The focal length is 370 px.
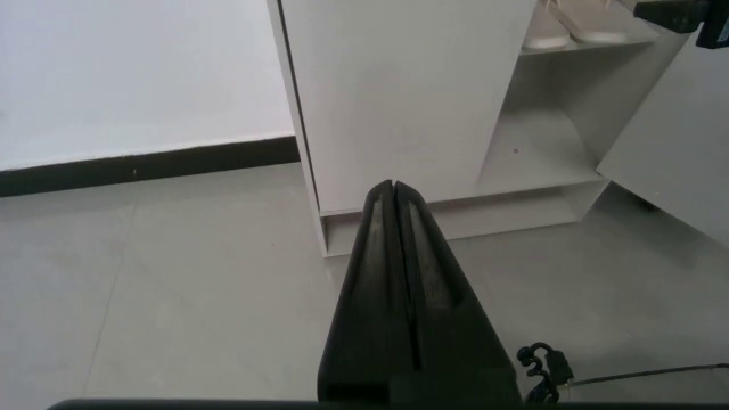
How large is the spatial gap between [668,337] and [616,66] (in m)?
0.407

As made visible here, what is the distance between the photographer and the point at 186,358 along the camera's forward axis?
542 millimetres

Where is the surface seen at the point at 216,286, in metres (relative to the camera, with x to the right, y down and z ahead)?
(-0.233, 0.124, 0.608)

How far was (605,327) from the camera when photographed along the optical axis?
0.560m

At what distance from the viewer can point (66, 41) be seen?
53.1 centimetres

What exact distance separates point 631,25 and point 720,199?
0.774ft

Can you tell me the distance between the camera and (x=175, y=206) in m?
0.693

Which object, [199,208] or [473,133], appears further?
[199,208]

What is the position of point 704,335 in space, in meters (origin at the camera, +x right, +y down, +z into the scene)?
(0.520, 0.188, 0.552)

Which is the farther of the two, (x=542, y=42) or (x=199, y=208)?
(x=199, y=208)

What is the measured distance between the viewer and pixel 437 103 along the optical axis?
40.9cm

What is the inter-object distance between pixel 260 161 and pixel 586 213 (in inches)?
23.72

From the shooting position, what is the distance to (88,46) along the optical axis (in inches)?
21.27

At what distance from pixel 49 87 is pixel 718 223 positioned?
0.960 metres

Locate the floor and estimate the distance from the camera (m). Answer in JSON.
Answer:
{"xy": [171, 284], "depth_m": 0.610}

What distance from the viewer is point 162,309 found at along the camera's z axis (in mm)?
586

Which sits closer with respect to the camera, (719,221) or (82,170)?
(719,221)

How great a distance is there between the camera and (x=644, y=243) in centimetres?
64.4
